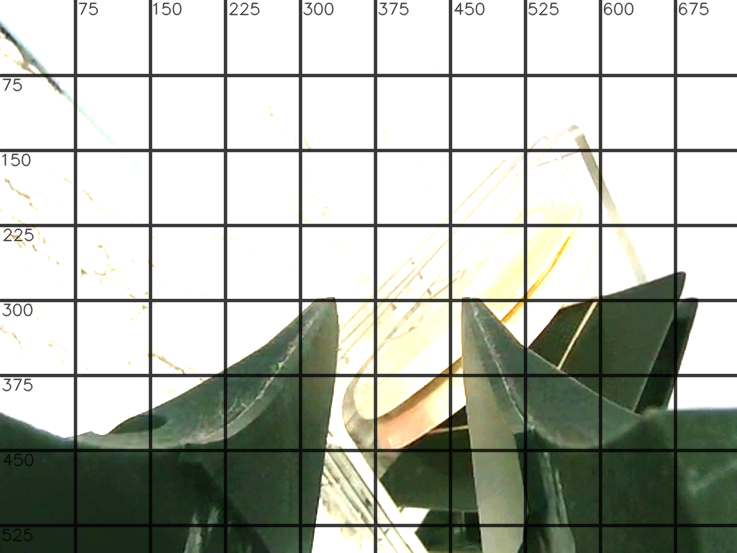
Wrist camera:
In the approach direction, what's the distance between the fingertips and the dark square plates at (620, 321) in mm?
125
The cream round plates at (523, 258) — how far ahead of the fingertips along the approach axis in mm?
123
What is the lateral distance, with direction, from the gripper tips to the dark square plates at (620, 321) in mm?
right: 139
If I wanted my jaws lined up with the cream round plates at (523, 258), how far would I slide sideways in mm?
right: 64
